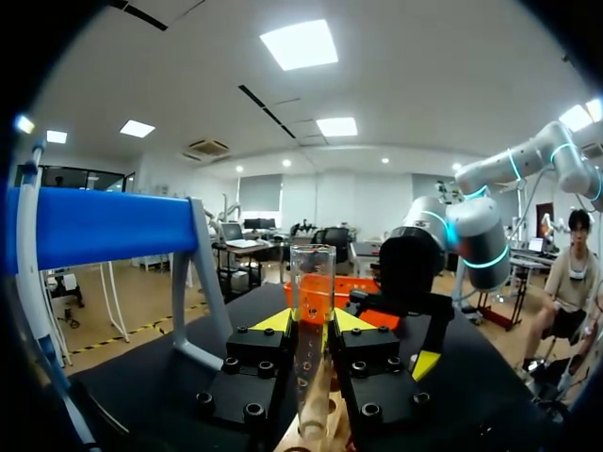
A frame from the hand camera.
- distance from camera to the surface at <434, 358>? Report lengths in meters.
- That's 0.132 meters.
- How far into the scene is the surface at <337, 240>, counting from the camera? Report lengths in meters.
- It's roughly 3.385 meters from the lens.
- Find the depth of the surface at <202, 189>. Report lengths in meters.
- The depth is 4.846 meters.
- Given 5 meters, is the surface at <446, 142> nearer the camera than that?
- Yes
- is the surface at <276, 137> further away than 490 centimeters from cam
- No
